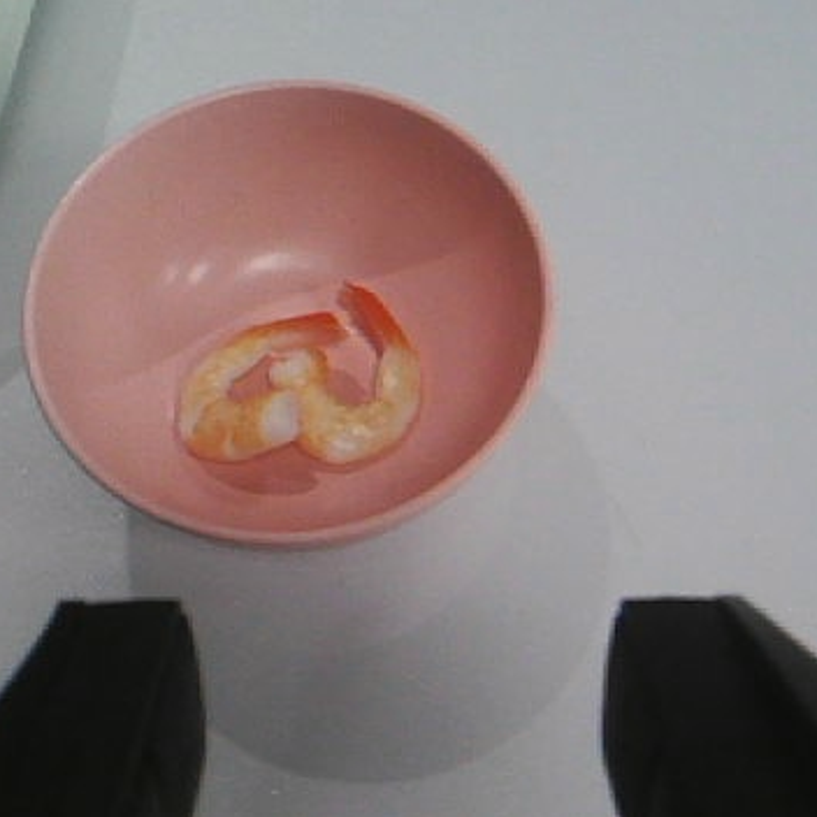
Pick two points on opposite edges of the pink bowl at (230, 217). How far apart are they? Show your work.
Physical size ≈ 13.3 cm
Edge pixels: (24, 314), (548, 314)
Size in pixels = 548 − 24 = 524 px
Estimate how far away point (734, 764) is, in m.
0.089
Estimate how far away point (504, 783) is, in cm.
29.7
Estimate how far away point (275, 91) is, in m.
0.321
